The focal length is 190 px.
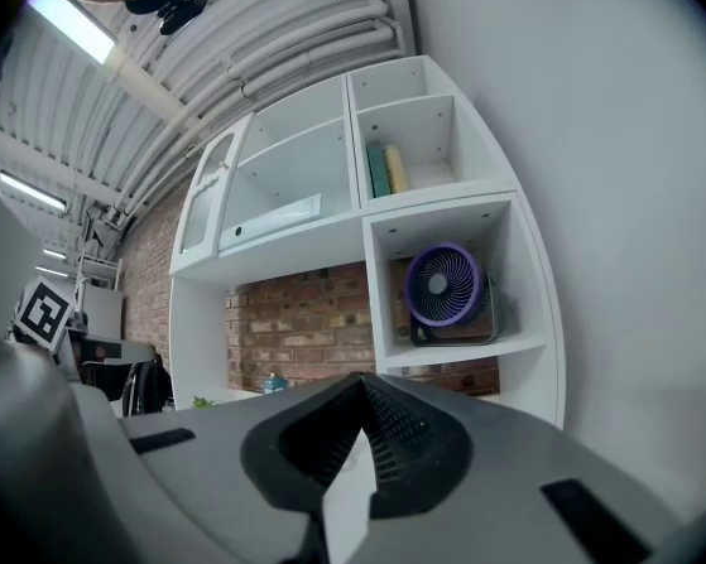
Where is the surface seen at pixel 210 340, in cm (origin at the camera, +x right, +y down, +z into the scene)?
(-57.5, 23.2, 66.0)

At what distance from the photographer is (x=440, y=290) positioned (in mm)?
318

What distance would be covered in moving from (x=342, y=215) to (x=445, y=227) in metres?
0.209

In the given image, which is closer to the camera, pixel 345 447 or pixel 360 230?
pixel 345 447

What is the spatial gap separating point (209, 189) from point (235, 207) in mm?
176

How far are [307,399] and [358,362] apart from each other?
0.589 meters

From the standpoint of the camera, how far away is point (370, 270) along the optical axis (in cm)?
31.8

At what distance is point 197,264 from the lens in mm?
494

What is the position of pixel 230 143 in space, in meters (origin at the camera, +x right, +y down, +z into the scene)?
(-0.494, -0.551, 0.595)

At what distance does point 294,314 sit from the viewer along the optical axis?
2.375 ft

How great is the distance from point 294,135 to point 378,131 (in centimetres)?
24.3

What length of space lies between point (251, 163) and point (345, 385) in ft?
2.329

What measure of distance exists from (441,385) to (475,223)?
0.476 meters

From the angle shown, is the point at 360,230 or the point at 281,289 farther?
the point at 281,289

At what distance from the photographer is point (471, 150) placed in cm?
36.2

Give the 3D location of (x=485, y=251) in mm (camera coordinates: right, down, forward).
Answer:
(325, -75, 410)

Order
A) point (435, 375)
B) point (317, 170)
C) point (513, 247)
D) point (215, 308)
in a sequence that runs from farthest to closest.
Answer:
point (215, 308), point (317, 170), point (435, 375), point (513, 247)

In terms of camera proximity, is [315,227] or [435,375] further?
[435,375]

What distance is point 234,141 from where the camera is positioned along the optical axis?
0.574m

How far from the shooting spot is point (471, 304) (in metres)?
0.264

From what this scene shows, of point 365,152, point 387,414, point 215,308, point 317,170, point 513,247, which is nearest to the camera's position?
point 387,414

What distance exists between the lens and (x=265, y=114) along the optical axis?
23.99 inches

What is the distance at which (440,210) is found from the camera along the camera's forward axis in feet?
0.996
